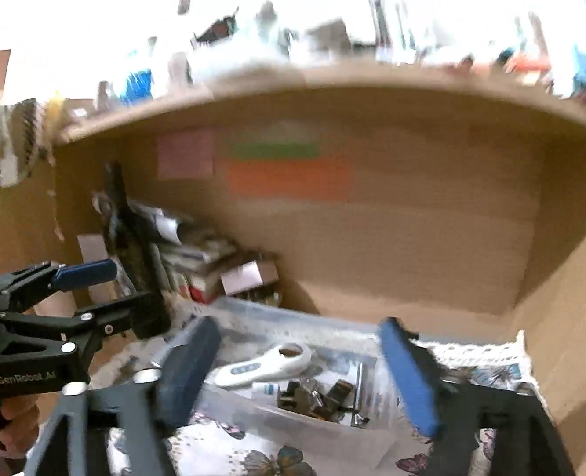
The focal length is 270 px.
Depth estimate for the point at (x=284, y=419), please. -> 0.200 metres
Depth estimate for the point at (x=418, y=221), please. -> 0.374 metres
Depth estimate for the point at (x=272, y=367), please. -> 0.310 metres
Depth estimate for the point at (x=300, y=318), please. -> 0.350 metres
